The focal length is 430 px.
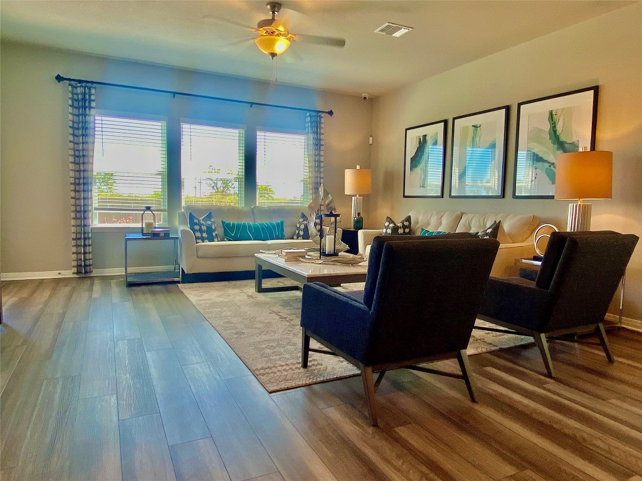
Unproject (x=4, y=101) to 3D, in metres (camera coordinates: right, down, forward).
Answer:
(-3.57, -1.57, 4.82)

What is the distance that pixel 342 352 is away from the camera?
84.1 inches

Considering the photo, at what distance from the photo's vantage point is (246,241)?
542 cm

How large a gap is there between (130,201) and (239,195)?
4.77 feet

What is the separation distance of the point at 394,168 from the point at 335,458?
5.37m

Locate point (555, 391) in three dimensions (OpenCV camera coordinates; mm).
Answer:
(1265, 816, 2305)

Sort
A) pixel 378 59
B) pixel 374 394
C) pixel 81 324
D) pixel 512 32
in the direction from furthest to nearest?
pixel 378 59 > pixel 512 32 > pixel 81 324 > pixel 374 394

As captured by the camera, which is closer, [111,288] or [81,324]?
[81,324]

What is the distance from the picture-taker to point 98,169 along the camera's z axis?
5320 millimetres

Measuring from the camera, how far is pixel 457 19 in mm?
3885

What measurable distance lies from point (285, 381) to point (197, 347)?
83cm

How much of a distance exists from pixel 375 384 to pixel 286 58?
4073mm

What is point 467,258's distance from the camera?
1982 mm

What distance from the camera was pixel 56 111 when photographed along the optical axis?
16.6ft

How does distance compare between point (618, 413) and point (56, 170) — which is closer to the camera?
point (618, 413)

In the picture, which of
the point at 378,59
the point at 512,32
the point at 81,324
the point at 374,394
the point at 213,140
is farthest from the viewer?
the point at 213,140

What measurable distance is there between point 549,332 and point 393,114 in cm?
468

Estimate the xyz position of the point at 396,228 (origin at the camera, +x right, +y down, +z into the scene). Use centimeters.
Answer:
(93, -14, 527)

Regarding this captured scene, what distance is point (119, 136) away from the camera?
5398 mm

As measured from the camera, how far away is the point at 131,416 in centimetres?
194

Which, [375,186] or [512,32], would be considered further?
[375,186]

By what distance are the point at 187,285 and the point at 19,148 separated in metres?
2.50

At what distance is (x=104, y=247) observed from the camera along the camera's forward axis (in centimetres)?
540
